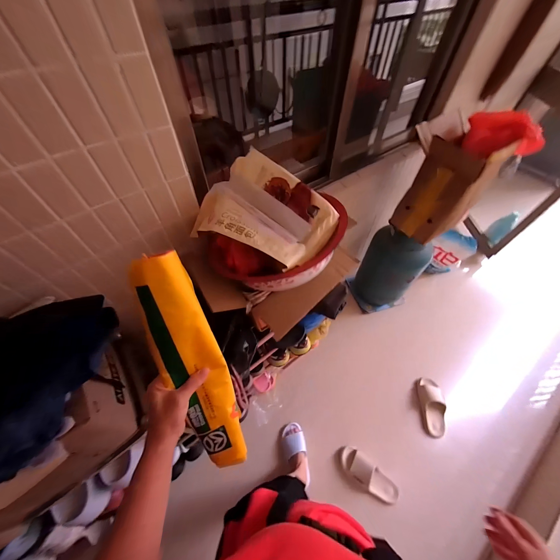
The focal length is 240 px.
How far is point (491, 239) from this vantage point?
1.661 metres

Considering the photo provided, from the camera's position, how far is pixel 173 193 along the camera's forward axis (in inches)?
20.88

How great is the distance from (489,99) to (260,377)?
1.646m

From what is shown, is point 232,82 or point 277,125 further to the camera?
point 277,125

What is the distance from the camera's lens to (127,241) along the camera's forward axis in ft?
1.761

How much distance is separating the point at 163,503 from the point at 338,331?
1.237 m

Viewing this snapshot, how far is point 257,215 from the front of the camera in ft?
1.771

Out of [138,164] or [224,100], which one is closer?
[138,164]

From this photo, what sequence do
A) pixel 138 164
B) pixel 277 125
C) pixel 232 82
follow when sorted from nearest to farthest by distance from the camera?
1. pixel 138 164
2. pixel 232 82
3. pixel 277 125

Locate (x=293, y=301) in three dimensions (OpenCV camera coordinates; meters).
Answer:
(0.035, 0.055, 0.611)

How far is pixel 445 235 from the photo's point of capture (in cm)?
142.7

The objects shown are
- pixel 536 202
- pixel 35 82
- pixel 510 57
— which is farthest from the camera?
pixel 536 202

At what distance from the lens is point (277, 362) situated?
962 mm

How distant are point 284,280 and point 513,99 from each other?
183.2cm

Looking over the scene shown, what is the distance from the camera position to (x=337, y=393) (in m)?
1.322

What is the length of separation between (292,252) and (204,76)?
197.2 cm

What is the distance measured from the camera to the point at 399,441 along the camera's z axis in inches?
45.56

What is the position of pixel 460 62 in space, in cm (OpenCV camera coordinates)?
(65.3, -78.6, 85.9)

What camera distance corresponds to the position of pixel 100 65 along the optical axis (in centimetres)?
33.7

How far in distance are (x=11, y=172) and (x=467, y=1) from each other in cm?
131.3

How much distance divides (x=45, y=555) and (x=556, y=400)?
2.116 meters

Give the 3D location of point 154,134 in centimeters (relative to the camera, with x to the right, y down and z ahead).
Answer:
(-22.9, -26.6, 43.4)
